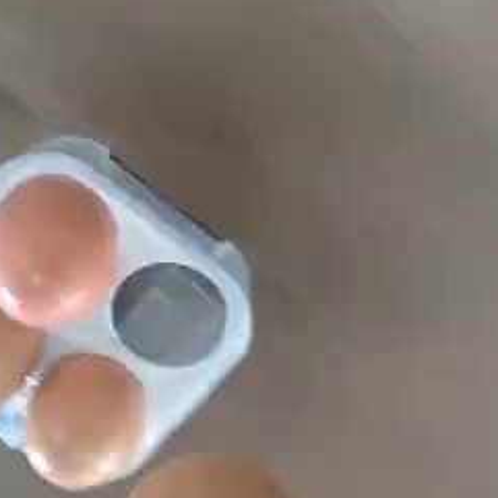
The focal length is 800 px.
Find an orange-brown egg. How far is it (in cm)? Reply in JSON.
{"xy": [85, 410], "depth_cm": 27.3}
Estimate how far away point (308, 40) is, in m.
0.265
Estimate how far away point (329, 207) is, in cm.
29.0
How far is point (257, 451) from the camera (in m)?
0.336
